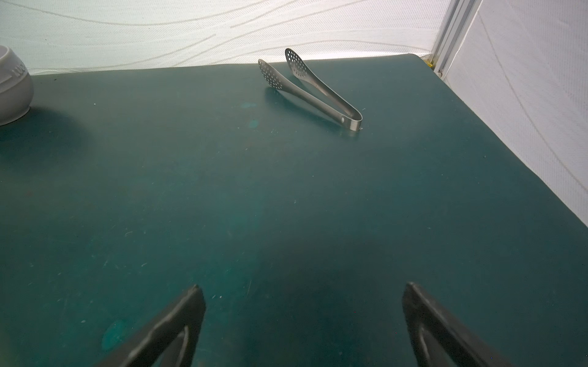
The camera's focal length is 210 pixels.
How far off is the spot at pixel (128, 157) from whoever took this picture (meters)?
0.238 m

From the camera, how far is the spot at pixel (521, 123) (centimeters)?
27.7 cm

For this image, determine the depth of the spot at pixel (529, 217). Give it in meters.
0.190 m

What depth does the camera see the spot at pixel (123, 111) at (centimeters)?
29.4 cm

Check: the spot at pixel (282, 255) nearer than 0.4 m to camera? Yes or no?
yes

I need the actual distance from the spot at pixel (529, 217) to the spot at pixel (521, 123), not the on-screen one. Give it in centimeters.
16.0 cm

